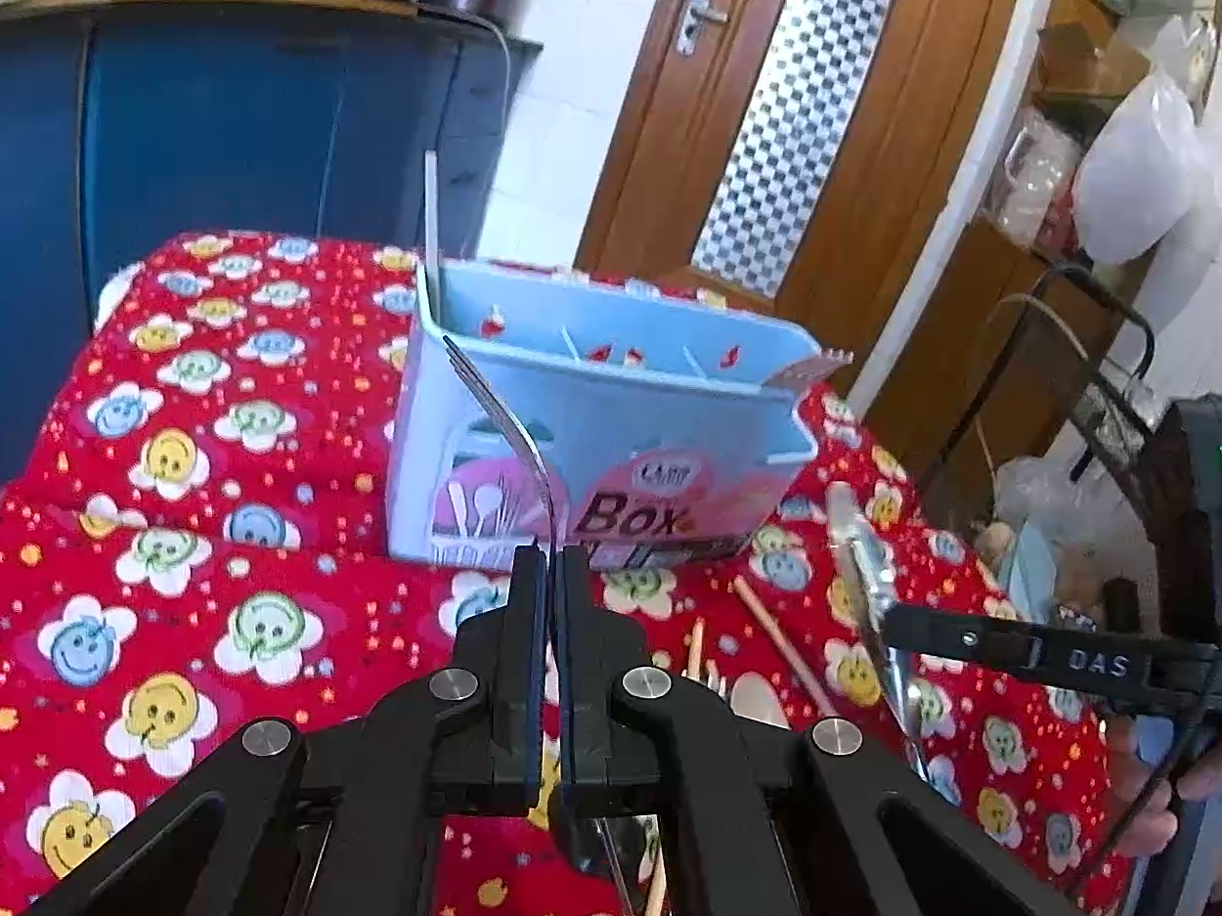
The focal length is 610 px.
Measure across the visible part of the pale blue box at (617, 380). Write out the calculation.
Actual size ≈ 11.4 cm
Edge pixels: (591, 542), (633, 282)
Apparent size = sqrt((633 - 591)^2 + (542 - 282)^2) = 263 px
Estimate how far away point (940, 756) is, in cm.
20.7
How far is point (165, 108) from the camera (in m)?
0.525
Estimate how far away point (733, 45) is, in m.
1.268
